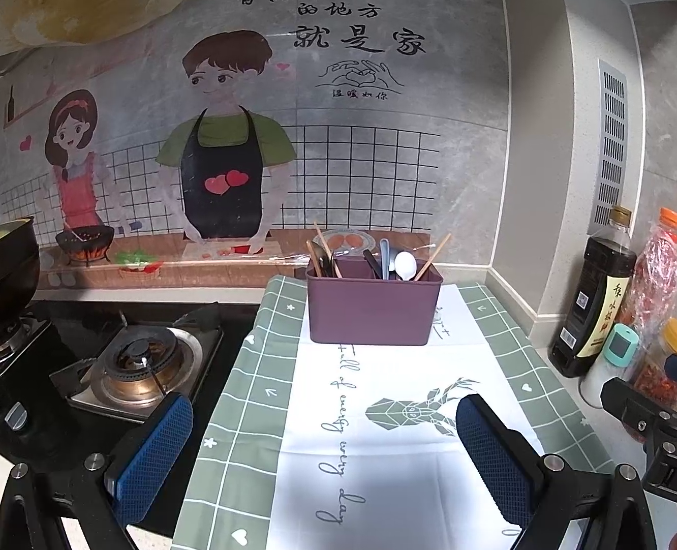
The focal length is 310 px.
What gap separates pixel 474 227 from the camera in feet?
1.932

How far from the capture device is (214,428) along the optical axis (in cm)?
28.5

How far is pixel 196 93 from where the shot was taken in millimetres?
466

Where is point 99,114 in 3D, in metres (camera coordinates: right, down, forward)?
(-0.497, -0.359, 0.454)

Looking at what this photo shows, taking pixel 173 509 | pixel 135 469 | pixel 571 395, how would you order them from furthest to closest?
pixel 571 395 → pixel 173 509 → pixel 135 469

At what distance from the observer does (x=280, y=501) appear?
0.747 feet

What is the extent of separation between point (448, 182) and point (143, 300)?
65.1 centimetres

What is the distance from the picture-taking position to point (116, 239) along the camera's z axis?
1.885 feet

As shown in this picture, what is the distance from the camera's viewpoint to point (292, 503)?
0.745 ft

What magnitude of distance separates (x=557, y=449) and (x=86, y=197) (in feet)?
3.146

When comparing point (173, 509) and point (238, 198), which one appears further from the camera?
point (238, 198)

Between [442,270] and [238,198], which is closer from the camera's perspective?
[238,198]

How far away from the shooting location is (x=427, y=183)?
55.4 cm

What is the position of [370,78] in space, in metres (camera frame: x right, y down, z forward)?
(0.059, -0.347, 0.471)

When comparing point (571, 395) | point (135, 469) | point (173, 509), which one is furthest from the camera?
point (571, 395)

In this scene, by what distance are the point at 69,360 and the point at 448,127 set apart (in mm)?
786

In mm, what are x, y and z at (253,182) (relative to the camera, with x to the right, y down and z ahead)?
(-153, -173, 545)

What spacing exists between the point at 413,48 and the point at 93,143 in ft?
2.193

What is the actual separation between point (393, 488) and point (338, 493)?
5.4 centimetres

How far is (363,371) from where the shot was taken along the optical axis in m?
0.407

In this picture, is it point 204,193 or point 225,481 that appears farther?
point 204,193

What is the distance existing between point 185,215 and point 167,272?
0.134 m

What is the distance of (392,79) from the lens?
1.547ft
